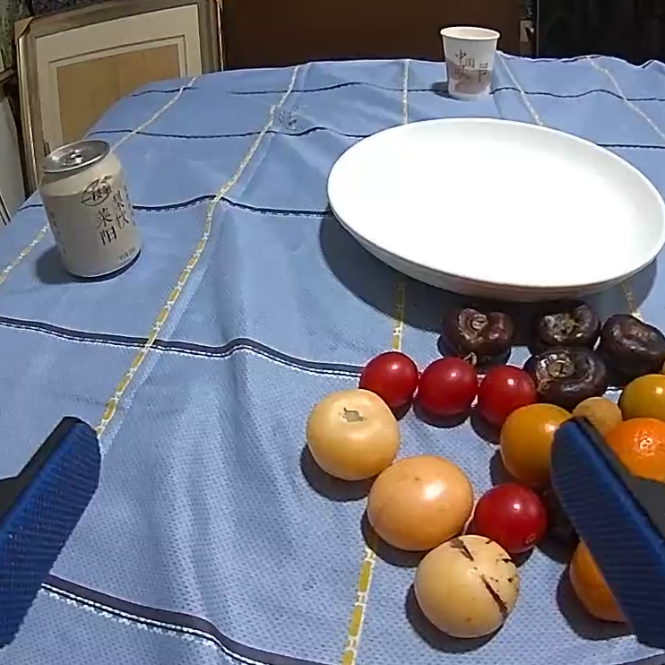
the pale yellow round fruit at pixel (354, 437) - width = 4.1 cm
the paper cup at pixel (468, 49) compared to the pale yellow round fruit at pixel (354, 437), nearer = The pale yellow round fruit
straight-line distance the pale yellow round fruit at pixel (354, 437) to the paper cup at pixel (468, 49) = 53.0 cm
